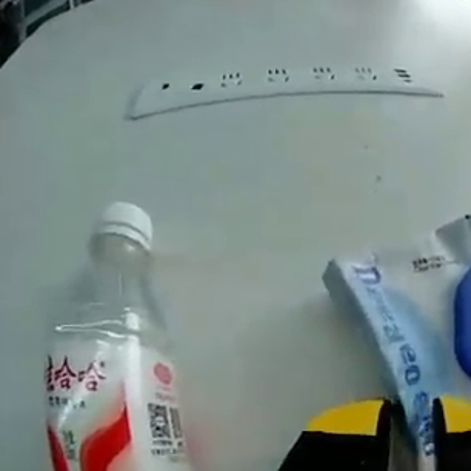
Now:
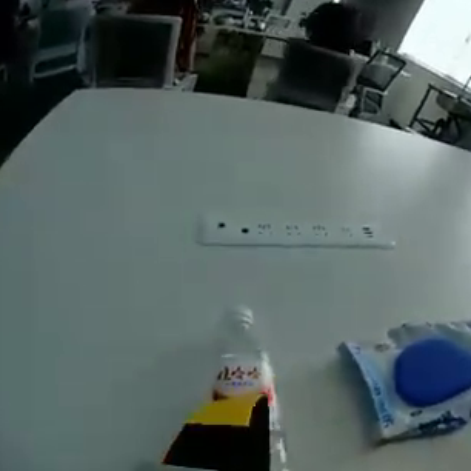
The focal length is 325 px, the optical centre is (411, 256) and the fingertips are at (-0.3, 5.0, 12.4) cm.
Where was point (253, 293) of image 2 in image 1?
[192, 173]
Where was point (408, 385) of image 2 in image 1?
out of view
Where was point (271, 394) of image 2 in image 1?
[142, 401]
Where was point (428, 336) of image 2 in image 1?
out of view
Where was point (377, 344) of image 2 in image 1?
[418, 256]
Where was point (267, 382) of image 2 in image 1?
[130, 386]
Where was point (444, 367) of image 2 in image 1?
out of view
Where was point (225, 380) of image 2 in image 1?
[48, 391]
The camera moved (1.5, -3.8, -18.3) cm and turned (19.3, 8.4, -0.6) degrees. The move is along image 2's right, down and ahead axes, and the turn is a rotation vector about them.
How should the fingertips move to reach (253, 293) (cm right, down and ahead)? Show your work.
Match in image 1: (192, 173)
Lens distortion: too large to triangulate
Depth ≈ 32.9 cm
Right of the camera ≈ -17.6 cm
Down from the camera ≈ 4.1 cm
Offset = (right, down, depth) − fingertips = (-17.6, 4.1, 32.9) − (-0.3, 5.0, 12.4) = (-17.3, -0.9, 20.5) cm
Between the fingers? no
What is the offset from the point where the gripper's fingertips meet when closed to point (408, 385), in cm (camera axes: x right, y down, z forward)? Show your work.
Match in image 1: out of view, so can't triangulate
Depth ≈ 31.8 cm
Right of the camera ≈ -0.3 cm
Down from the camera ≈ 13.4 cm
Offset = (right, down, depth) − fingertips = (-0.3, 13.4, 31.8) − (-0.3, 5.0, 12.4) = (0.0, 8.4, 19.4) cm
Between the fingers? no
